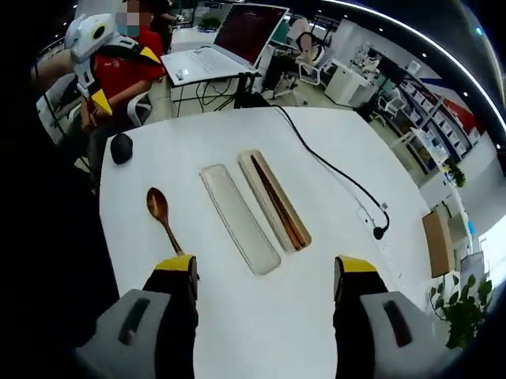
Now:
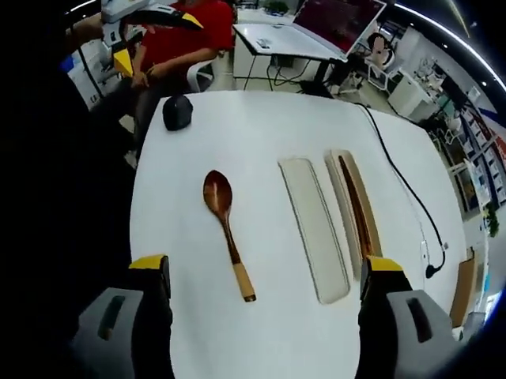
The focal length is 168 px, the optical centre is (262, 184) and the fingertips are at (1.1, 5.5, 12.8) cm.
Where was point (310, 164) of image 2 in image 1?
[224, 168]
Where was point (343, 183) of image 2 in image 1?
[255, 177]
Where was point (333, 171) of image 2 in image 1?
[245, 169]
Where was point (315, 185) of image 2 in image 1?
[231, 183]
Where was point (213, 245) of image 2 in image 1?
[160, 242]
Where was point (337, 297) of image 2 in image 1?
[269, 269]
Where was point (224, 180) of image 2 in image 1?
[159, 193]
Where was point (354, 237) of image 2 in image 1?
[274, 219]
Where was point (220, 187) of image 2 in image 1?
[158, 199]
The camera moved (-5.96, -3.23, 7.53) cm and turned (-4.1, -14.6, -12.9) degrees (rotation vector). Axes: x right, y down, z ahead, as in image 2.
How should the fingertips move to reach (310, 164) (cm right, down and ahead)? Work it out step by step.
In image 1: (224, 168)
Lens distortion: small
Without the rotation = (224, 168) rotated by (4.1, 14.6, 12.9) degrees = (273, 153)
Shift in x = 273 - 310 = -37 px
Pixels from centre = 273 - 262 = 11 px
Depth = (focal length · move right - pixels from centre · move ahead) / shift = (168 · (-5.96) - 11 · 7.53) / (-37) = (-1001.28 - 82.83) / (-37) = -1084.11 / (-37) = 29.3 cm
Right of the camera ≈ 8.7 cm
Down from the camera ≈ -3.5 cm
From the fingertips = (right, down, depth) - fingertips = (8.7, -3.5, 29.3) - (1.1, 5.5, 12.8) = (7.6, -9.0, 16.5) cm
Between the fingers? no
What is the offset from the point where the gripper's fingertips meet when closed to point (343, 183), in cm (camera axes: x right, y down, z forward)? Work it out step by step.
In image 1: (255, 177)
Lens distortion: too large to triangulate
Depth by eye ≈ 25.7 cm
Right of the camera ≈ 13.6 cm
Down from the camera ≈ -0.1 cm
From the fingertips = (right, down, depth) - fingertips = (13.6, -0.1, 25.7) - (1.1, 5.5, 12.8) = (12.5, -5.6, 12.9) cm
Between the fingers? no
